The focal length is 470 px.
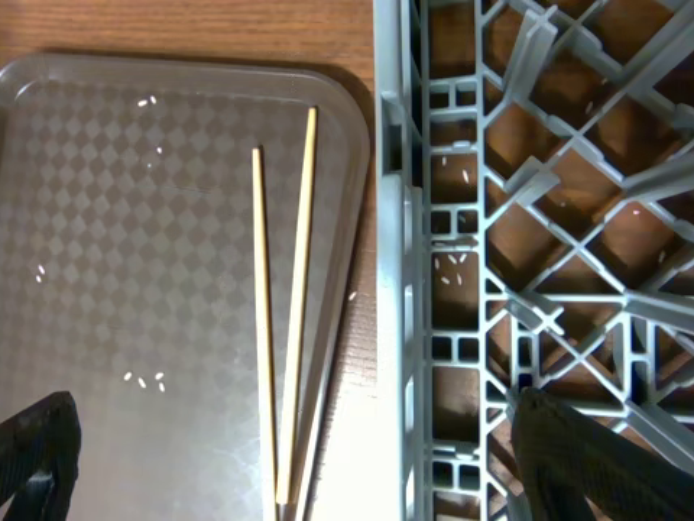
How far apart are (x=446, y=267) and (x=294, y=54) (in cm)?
15.8

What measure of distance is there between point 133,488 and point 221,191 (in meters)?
0.213

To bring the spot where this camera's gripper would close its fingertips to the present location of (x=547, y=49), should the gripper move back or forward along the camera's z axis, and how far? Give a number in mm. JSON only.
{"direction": "forward", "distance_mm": 91}

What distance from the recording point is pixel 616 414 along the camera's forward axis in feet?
0.780

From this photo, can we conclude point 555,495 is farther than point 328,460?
No

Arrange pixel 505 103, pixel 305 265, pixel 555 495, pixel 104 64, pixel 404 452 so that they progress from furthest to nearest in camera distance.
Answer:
pixel 104 64 > pixel 305 265 > pixel 505 103 > pixel 404 452 > pixel 555 495

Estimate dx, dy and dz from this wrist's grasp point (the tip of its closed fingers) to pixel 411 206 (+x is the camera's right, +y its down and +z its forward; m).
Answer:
(0.036, -0.057, 0.106)

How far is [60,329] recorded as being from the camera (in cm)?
32.1

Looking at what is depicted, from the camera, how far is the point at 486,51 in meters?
0.259

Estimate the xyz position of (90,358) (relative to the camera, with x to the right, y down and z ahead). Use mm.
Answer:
(-182, 69, 315)

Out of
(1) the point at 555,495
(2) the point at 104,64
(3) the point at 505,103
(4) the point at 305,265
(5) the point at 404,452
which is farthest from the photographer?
(2) the point at 104,64

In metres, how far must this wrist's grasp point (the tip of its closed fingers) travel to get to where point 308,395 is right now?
0.193

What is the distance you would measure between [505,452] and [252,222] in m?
0.192

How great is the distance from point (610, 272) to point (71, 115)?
0.354m

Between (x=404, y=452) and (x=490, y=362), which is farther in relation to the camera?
(x=490, y=362)

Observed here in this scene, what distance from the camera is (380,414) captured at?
0.585 feet

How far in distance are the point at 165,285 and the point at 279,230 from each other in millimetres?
89

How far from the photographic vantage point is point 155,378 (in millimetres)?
304

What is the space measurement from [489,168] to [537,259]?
0.054 meters

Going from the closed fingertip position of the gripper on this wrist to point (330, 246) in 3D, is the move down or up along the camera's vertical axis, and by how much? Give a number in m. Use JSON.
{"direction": "up", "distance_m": 0.043}

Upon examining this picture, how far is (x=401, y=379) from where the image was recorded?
17.8cm

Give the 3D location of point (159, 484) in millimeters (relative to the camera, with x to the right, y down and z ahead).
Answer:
(-126, 151, 305)

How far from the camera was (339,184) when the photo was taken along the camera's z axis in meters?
0.277

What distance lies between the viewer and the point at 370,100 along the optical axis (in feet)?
0.901

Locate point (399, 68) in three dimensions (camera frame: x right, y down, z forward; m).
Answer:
(0.019, -0.072, 0.178)

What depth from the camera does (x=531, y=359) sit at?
24.7 centimetres

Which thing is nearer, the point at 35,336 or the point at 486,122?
the point at 486,122
